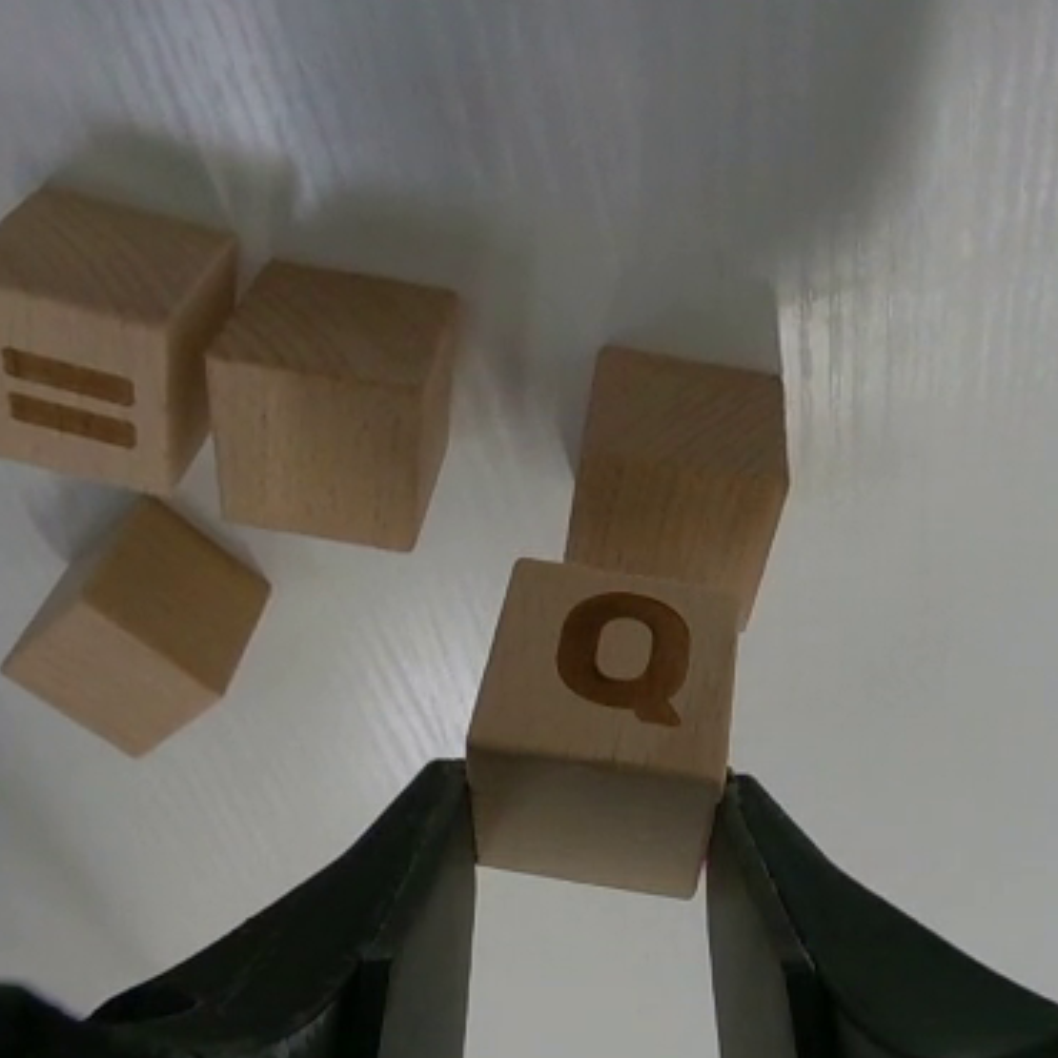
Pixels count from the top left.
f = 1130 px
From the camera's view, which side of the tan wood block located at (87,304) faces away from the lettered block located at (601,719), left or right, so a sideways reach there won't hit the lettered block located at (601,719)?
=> left
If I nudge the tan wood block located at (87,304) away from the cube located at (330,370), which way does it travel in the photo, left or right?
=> left
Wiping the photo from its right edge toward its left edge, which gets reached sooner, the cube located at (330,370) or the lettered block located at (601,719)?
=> the lettered block
